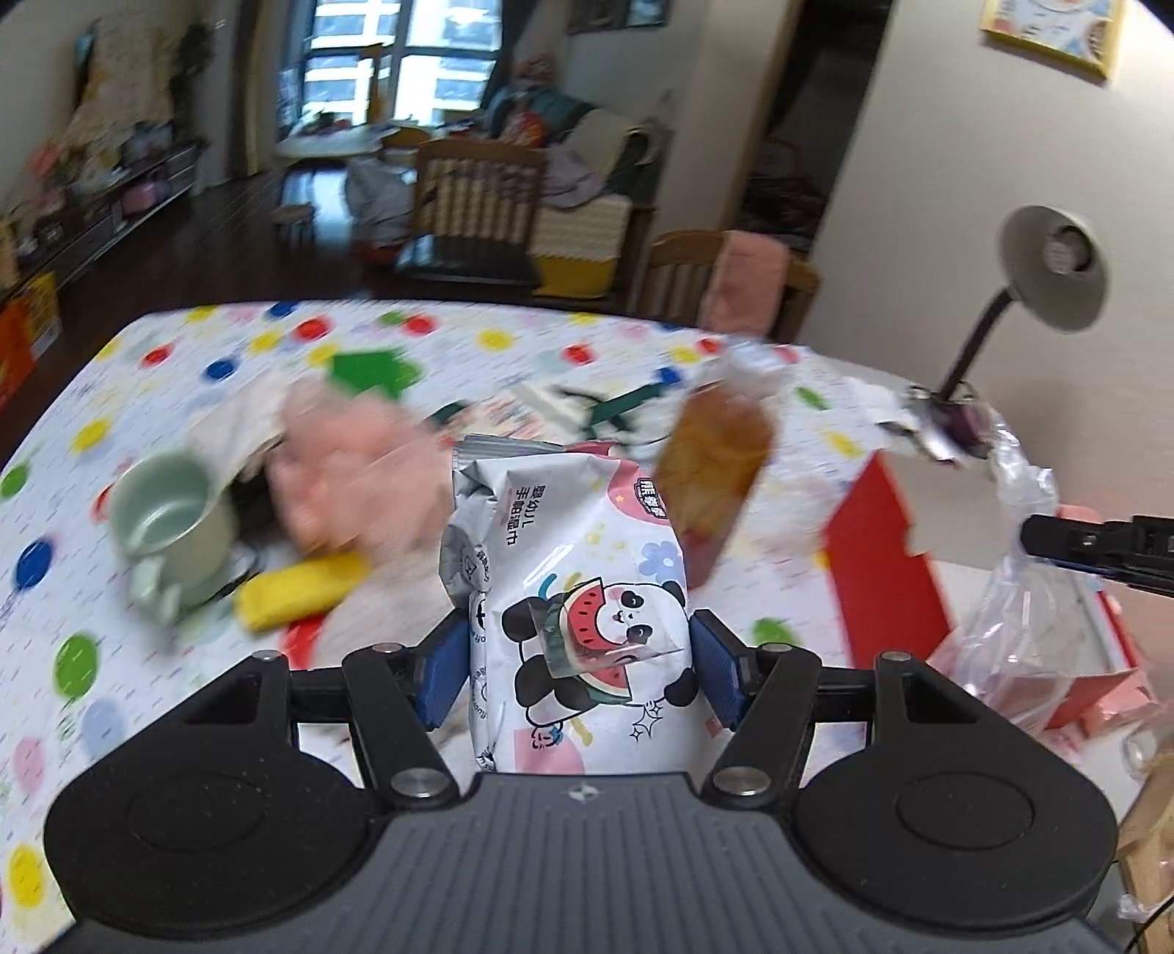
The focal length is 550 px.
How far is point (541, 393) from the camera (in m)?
0.49
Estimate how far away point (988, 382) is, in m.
0.72
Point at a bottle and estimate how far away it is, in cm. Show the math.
Pixel: (715, 455)
Opposite edges: (670, 438), (754, 480)
Size in pixels = √((754 - 670)² + (480 - 438)²) = 94 px
True size ≈ 5.6 cm
Distance from the camera = focal length × true size / size in pixels = 550 × 5.6 / 94 = 32.8 cm
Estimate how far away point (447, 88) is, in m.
3.56
